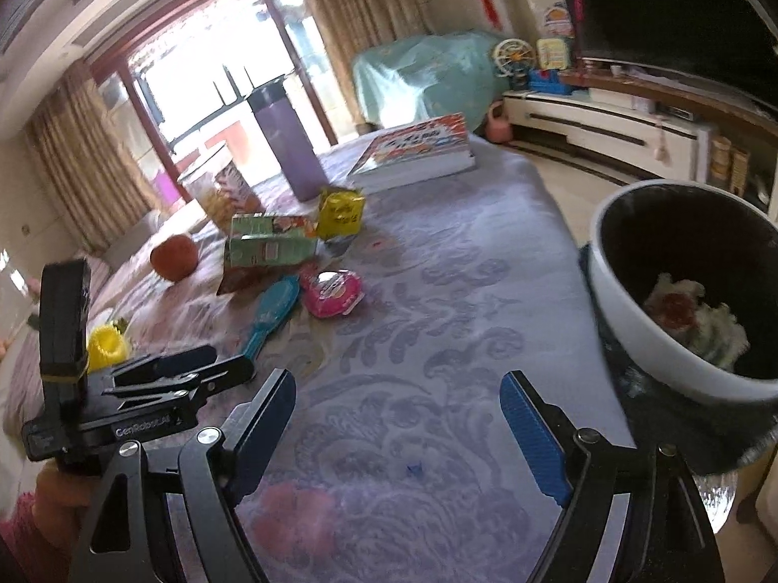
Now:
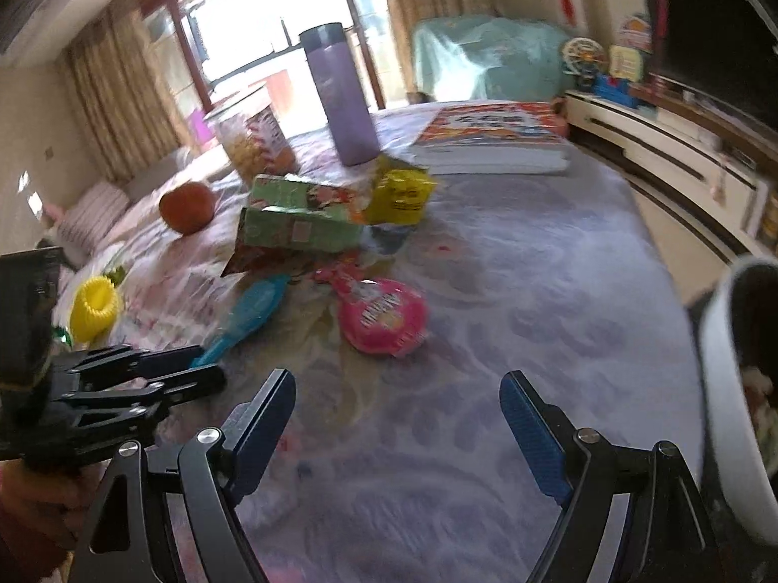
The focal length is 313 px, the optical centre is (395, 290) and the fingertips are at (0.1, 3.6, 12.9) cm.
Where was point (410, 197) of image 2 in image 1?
[347, 212]
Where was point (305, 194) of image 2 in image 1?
[271, 224]
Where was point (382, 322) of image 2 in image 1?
[332, 294]
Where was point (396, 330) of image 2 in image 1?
[341, 296]
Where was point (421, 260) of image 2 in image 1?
[361, 255]
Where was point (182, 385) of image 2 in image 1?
[214, 374]
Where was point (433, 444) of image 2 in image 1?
[375, 363]
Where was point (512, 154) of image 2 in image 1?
[429, 163]
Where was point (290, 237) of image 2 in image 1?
[264, 256]
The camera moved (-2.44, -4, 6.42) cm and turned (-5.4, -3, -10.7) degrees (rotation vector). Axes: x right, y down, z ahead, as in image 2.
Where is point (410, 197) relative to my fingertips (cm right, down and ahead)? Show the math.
In image 1: (347, 212)
Lens distortion: too large to triangulate
Depth by eye ≈ 21.9 cm
Right of the camera ≈ 1.1 cm
Down from the camera ≈ -6.7 cm
Offset = (right, down, depth) − fingertips = (1.1, -6.7, 21.9) − (0.1, 3.6, 12.9) = (1.0, -10.3, 9.0) cm
If I closed now, would that point be between the fingertips? no
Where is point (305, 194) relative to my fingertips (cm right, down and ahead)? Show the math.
In image 1: (271, 224)
Lens distortion: too large to triangulate
Depth by eye ≈ 21.3 cm
Right of the camera ≈ -6.5 cm
Down from the camera ≈ -7.0 cm
Offset = (right, down, depth) − fingertips = (-6.5, -7.0, 21.3) − (0.1, 3.6, 12.9) = (-6.6, -10.6, 8.4) cm
If I closed now, would that point be between the fingertips? no
